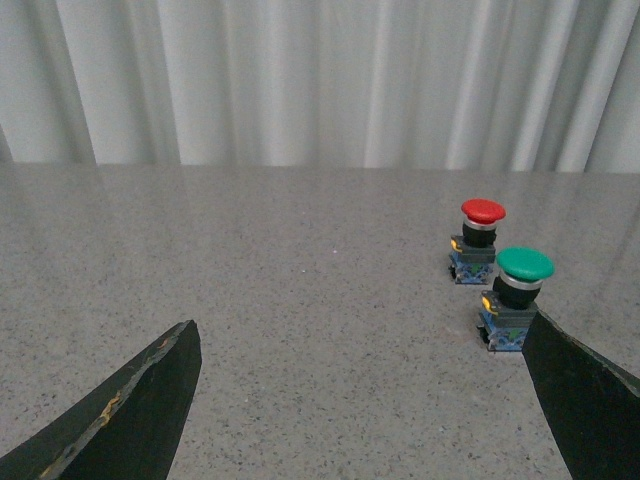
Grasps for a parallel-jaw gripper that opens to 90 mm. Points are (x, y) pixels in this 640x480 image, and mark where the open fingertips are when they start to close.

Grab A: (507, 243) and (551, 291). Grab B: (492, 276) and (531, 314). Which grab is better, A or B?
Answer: B

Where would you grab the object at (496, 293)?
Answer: [[474, 282], [559, 306]]

